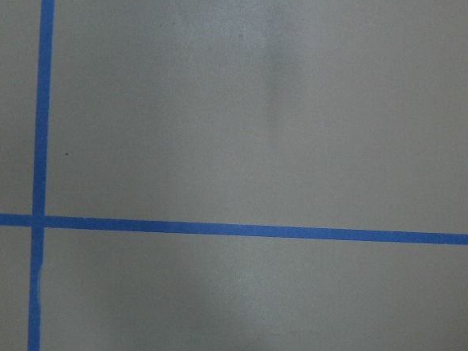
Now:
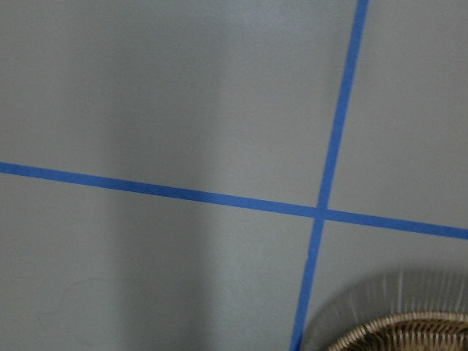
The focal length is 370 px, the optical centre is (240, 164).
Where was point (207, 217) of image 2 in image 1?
[379, 255]
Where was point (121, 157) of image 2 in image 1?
[290, 202]
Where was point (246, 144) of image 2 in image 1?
[415, 178]
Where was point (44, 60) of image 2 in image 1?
[206, 108]
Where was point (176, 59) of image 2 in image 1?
[342, 97]
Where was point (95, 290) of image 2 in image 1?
[268, 345]
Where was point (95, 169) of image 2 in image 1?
[264, 217]
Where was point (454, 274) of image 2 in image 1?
out of view
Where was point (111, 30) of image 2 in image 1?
[275, 72]
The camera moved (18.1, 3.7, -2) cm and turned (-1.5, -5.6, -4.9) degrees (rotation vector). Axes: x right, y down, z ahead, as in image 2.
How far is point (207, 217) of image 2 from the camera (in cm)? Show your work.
Same point in image 1: (379, 255)
Lens distortion: small
With the camera's turn undone = (379, 255) rotated by (1.5, 5.6, 4.9) degrees = (412, 262)
Shift in x = 412 - 207 = 205 px
Pixels from centre = 412 - 240 = 172 px
Depth = (focal length · move right - pixels from centre · move ahead) / shift = (370 · 18.1 - 172 · (-2)) / 205 = (6697 - (-344)) / 205 = 7041 / 205 = 34.3 cm
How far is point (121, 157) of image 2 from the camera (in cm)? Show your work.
Same point in image 1: (290, 202)
Lens distortion: small
With the camera's turn undone = (290, 202) rotated by (1.5, 5.6, 4.9) degrees = (324, 199)
Shift in x = 324 - 121 = 203 px
Pixels from centre = 324 - 240 = 84 px
Depth = (focal length · move right - pixels from centre · move ahead) / shift = (370 · 18.1 - 84 · (-2)) / 203 = (6697 - (-168)) / 203 = 6865 / 203 = 33.8 cm
